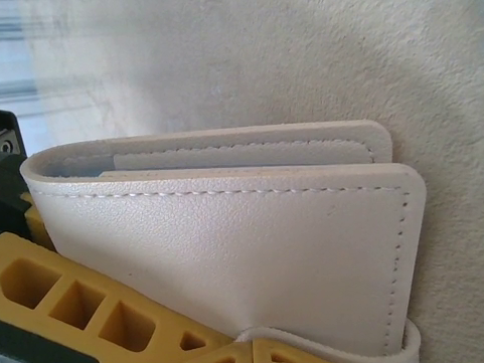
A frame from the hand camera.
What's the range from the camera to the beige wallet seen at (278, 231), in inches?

The camera is 2.9 in from the beige wallet seen at (278, 231).

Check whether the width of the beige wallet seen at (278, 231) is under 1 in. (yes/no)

No.

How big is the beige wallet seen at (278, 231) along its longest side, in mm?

80 mm end to end.

